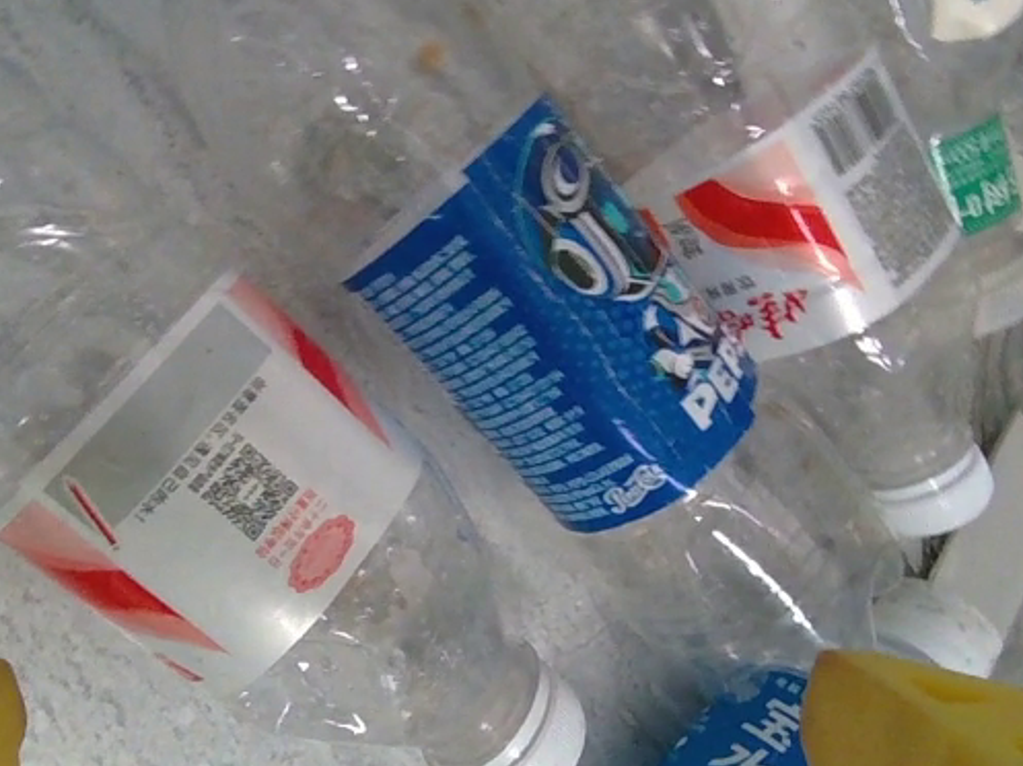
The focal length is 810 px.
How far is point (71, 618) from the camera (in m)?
0.177
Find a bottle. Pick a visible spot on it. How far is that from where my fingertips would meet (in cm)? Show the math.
Where the fingertips would meet: pixel (408, 700), depth ≈ 9.3 cm
Bottle: pixel (645, 468), depth ≈ 16.2 cm
Ahead = object depth - fingertip depth = 16.2 - 9.3 = 6.9 cm
Right of the fingertips ≈ 4.8 cm
Down from the fingertips ≈ -2.1 cm
Distance = √(ahead² + right² + down²) = √(6.9² + 4.8² + (-2.1)²) = 8.7 cm
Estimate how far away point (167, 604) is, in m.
0.128
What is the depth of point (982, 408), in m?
0.273
